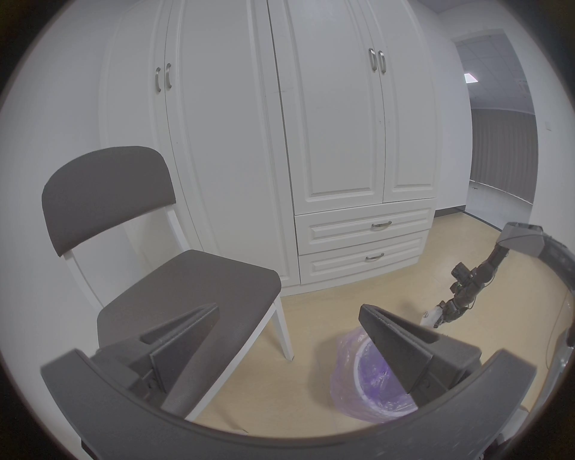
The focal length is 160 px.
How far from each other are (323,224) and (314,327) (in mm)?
450

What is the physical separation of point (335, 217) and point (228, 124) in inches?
20.48

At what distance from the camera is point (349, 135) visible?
48.5cm

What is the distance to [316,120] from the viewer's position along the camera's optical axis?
17.87 inches

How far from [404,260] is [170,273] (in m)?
1.11

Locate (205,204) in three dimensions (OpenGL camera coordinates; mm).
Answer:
(-305, 98, -534)

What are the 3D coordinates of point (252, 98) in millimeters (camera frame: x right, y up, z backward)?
(-114, 429, -401)

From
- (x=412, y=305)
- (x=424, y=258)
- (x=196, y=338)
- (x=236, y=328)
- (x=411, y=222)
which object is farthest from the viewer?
(x=424, y=258)

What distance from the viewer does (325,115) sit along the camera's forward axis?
1.473 ft

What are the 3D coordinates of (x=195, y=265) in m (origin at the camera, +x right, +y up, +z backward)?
(-0.245, -0.092, -0.370)

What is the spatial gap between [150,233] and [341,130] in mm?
874

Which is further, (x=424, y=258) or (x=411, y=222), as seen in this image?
(x=424, y=258)

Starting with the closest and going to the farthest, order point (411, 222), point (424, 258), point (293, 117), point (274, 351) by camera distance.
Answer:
1. point (293, 117)
2. point (274, 351)
3. point (411, 222)
4. point (424, 258)

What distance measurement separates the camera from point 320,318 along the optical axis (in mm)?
644

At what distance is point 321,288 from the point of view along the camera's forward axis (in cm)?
79.2

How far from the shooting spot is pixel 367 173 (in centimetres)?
55.3

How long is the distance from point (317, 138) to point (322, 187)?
0.18 metres

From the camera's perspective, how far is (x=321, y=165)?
1.722ft

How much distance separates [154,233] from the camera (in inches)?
21.44

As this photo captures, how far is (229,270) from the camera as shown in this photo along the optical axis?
0.34 metres

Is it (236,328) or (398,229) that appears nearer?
(236,328)

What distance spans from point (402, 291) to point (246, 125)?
40.59 inches

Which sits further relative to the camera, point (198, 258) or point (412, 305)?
point (412, 305)
